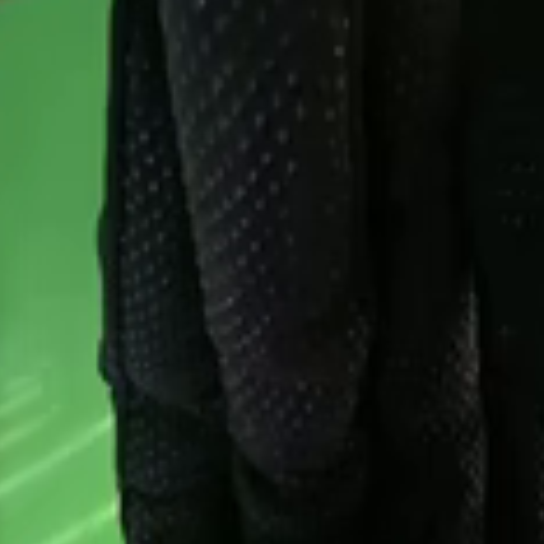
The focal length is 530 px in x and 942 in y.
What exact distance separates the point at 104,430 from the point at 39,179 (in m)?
0.344

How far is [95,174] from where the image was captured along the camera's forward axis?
121.8 centimetres

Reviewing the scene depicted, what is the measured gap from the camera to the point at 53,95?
1187 mm

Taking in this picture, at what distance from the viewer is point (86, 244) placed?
4.048ft

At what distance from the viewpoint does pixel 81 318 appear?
4.102 ft

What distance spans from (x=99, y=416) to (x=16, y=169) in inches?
13.69

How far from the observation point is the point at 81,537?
1302 mm

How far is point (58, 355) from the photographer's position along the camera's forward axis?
1253 millimetres

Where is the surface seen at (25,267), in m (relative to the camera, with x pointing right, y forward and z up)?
(-0.521, 1.222, 0.005)

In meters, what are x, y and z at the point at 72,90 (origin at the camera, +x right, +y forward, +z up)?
(-0.415, 1.192, 0.215)

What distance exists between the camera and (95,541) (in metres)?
1.307

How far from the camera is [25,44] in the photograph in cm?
116.7

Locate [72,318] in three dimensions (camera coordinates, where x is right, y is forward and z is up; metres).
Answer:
(-0.436, 1.248, -0.059)

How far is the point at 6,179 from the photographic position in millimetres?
1194
